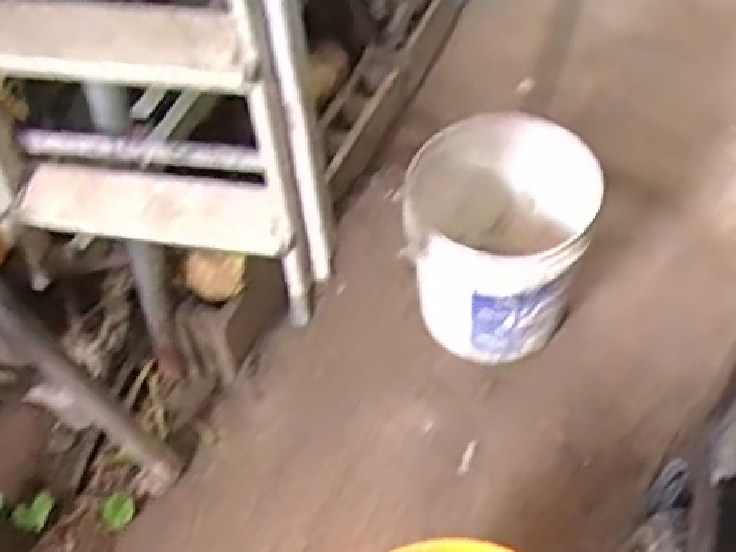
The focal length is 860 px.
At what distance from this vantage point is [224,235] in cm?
109.2

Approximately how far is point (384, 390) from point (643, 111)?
998 millimetres

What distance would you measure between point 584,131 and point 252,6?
1.394 m

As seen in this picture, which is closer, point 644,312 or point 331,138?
point 644,312

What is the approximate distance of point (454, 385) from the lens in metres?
1.493

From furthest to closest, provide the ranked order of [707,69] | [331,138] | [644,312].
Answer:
[707,69] → [331,138] → [644,312]

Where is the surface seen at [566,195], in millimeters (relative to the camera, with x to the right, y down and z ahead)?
(349, -141, 1532)

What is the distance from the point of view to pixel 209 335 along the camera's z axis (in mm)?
1471

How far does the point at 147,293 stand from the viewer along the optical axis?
147.5 cm

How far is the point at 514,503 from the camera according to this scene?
1.359m

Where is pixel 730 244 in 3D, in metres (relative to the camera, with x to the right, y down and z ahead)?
(0.610, -0.052, 1.474)

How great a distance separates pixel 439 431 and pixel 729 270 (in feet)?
1.819

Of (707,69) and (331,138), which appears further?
(707,69)

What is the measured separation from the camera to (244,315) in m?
1.464

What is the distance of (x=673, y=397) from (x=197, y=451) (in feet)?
2.599

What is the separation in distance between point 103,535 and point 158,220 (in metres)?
0.561

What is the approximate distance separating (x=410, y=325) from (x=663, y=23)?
107.1 cm

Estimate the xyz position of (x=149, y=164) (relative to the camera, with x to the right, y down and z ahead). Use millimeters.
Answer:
(-271, -138, 1063)

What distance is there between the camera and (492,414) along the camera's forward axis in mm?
1452

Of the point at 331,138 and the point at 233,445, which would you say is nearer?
the point at 233,445

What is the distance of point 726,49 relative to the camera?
78.37 inches

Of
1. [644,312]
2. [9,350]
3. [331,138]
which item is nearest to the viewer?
[9,350]

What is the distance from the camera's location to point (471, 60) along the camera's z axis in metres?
2.067
